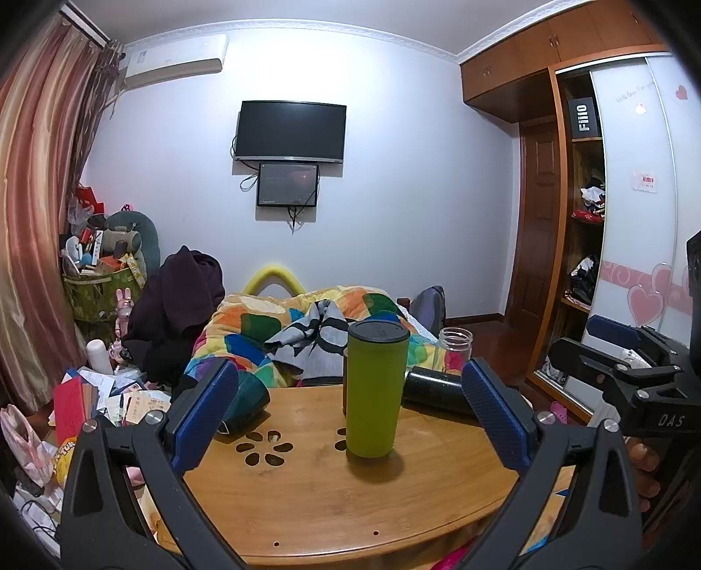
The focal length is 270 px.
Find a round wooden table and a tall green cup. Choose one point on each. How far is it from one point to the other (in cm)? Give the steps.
Round wooden table: pixel (329, 504), depth ≈ 22.0 cm
Tall green cup: pixel (375, 390), depth ≈ 26.0 cm
Offset across the image ≈ 14.0 cm
Depth offset = 26.0 - 22.0 = 4.0 cm
Distance = √(offset across the image² + depth offset²) = √(14.0² + 4.0²) = 14.6 cm
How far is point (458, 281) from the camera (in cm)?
227.7
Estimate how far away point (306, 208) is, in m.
1.805
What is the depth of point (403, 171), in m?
1.897
